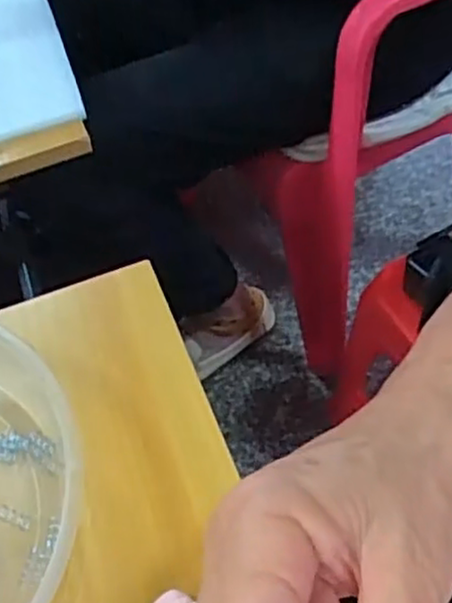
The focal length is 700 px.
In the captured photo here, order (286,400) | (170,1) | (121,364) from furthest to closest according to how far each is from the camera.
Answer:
(286,400) → (170,1) → (121,364)

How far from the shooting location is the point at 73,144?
0.567 metres

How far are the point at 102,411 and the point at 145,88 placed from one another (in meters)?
0.509

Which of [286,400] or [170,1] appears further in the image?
[286,400]

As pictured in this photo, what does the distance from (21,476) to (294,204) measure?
0.569 metres

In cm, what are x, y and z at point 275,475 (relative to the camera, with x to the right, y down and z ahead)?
(1.3, 4.7, 18.5)

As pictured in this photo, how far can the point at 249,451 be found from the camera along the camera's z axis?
919 mm

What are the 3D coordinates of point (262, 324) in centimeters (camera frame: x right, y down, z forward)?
(5.2, 3.5, 100.1)

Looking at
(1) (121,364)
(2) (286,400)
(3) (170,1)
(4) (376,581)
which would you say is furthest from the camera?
(2) (286,400)

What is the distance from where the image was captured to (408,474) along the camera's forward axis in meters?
0.184

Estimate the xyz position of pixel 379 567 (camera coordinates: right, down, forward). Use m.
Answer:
(0.038, 0.067, 0.170)

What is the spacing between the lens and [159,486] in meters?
0.310

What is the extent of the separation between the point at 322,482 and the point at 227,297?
2.482 ft

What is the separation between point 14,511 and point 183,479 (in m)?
0.077

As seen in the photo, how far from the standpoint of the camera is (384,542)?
17.3 centimetres

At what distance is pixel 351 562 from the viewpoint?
0.178m

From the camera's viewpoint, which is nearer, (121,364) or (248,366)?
(121,364)

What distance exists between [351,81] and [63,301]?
423 millimetres

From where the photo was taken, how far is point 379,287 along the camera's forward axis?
0.722m

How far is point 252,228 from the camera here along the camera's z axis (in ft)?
3.759

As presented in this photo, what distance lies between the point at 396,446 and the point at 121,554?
5.88 inches

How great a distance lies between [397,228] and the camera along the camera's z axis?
115.1 cm
